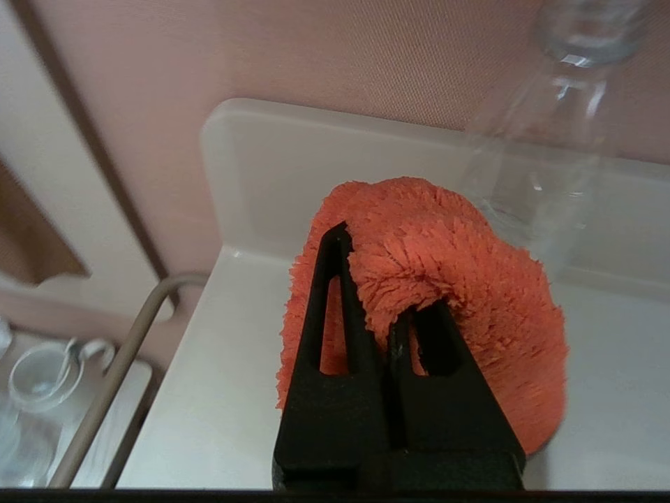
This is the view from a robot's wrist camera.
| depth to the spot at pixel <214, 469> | 11in |
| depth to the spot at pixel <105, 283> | 20in |
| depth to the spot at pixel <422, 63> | 9in |
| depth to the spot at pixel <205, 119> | 11in |
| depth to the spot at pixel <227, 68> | 10in |
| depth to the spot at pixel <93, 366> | 26in |
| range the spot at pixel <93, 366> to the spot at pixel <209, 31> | 23in |
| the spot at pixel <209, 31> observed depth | 10in |
